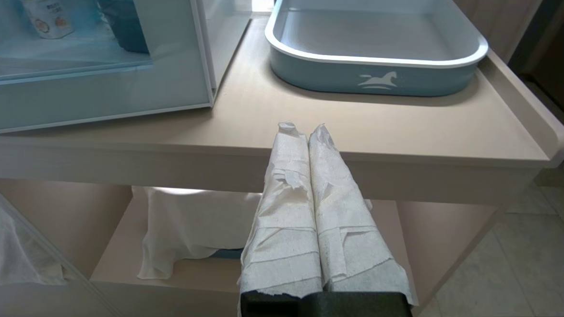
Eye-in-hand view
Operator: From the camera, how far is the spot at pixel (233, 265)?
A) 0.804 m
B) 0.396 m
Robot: A
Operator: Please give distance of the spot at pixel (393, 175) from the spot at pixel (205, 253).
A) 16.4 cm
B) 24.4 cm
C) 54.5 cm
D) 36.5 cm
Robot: C
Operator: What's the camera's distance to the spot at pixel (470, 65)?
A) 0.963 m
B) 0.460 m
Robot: B
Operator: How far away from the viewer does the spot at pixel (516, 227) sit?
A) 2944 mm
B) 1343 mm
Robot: B
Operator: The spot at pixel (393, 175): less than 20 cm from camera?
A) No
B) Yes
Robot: A
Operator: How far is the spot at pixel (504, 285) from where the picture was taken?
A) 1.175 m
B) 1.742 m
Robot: A
